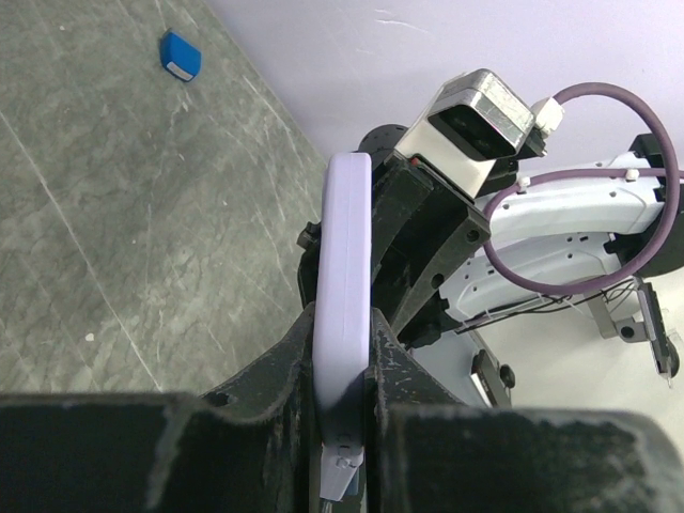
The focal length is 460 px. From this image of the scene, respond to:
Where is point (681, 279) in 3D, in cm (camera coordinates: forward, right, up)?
(97.8, 75.8, -5.1)

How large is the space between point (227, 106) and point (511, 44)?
0.41 meters

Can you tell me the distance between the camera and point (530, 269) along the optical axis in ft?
1.61

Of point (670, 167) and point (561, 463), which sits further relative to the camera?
point (670, 167)

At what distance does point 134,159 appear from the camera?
45.7 cm

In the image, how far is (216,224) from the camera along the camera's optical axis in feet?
1.68

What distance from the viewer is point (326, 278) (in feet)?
0.34

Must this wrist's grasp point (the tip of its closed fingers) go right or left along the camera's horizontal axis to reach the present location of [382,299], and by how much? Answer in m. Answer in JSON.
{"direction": "right", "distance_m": 0.022}

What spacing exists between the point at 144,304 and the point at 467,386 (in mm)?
676

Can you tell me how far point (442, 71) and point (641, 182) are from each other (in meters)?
0.39

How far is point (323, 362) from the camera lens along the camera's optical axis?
0.10m

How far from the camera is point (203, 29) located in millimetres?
636

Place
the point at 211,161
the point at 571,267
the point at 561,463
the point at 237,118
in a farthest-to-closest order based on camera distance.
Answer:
the point at 237,118, the point at 211,161, the point at 571,267, the point at 561,463

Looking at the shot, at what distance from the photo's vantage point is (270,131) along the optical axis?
0.67m

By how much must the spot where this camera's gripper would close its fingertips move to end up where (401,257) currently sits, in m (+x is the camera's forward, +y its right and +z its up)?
(0.134, 0.035, 0.018)

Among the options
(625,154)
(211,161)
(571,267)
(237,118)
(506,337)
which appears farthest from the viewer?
(506,337)

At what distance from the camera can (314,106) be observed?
0.77 metres

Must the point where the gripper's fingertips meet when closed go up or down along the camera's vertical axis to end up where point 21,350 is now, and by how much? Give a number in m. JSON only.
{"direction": "down", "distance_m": 0.045}

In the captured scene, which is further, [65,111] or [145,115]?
[145,115]

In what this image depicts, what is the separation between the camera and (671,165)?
1.236ft

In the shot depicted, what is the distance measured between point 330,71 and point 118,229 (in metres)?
0.45

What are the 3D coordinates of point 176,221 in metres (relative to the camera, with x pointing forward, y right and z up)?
(0.470, -0.164, 0.035)

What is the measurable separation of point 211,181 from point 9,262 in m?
0.23

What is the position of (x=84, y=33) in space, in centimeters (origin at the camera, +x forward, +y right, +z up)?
(46.8, -25.3, 22.0)

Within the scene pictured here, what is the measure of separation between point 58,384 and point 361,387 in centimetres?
32.5

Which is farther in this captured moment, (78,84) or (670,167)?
(78,84)

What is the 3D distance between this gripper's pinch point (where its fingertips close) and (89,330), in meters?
0.29
